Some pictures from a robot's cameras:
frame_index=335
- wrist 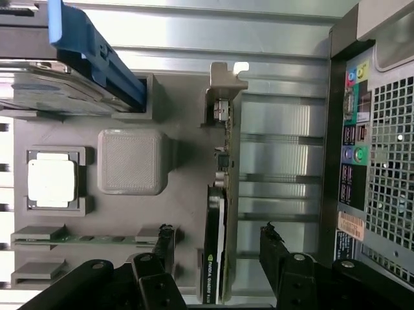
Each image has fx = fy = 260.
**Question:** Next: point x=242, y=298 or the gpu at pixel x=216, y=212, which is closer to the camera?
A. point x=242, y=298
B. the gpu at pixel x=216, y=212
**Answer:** B. the gpu at pixel x=216, y=212

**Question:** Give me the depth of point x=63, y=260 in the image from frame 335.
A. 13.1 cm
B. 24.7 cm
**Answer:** B. 24.7 cm

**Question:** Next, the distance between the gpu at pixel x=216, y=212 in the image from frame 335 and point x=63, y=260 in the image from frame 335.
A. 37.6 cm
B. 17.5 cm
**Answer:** B. 17.5 cm

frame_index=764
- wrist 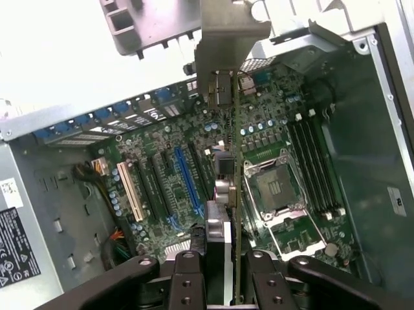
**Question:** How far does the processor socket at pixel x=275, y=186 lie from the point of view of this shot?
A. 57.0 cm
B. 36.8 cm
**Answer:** B. 36.8 cm

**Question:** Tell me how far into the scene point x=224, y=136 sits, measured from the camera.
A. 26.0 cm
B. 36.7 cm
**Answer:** B. 36.7 cm

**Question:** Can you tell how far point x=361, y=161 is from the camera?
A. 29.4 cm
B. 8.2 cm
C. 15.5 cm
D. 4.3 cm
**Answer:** A. 29.4 cm

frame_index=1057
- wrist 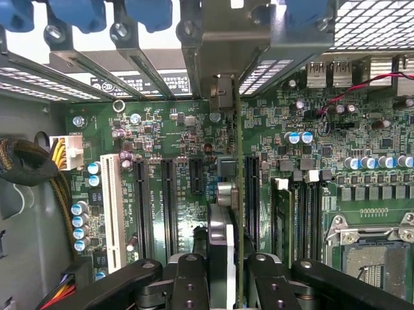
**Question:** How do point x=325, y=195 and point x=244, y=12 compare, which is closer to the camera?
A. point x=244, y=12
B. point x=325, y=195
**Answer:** A. point x=244, y=12

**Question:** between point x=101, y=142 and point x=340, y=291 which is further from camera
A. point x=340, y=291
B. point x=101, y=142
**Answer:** B. point x=101, y=142

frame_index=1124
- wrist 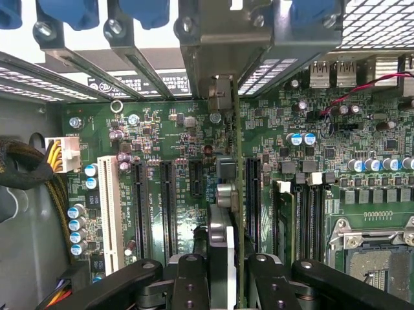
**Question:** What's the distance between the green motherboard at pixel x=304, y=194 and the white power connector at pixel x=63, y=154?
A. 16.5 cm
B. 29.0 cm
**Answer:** A. 16.5 cm

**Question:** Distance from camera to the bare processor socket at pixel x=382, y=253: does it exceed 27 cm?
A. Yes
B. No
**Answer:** B. No

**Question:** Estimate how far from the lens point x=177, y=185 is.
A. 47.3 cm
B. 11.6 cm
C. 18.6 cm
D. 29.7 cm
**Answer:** C. 18.6 cm

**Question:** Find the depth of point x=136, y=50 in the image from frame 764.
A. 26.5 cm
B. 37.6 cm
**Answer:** B. 37.6 cm

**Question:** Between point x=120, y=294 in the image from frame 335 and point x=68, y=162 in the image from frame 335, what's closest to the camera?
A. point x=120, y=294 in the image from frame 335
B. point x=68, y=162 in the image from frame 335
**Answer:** A. point x=120, y=294 in the image from frame 335

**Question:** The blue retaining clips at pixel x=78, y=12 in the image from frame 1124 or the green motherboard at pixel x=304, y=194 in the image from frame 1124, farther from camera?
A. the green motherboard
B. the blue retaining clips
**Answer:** A. the green motherboard

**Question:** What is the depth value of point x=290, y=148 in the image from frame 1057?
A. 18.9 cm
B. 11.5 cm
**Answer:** A. 18.9 cm

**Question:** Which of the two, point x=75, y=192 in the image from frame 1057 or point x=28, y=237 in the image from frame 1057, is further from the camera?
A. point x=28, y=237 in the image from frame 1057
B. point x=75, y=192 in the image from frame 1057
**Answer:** B. point x=75, y=192 in the image from frame 1057

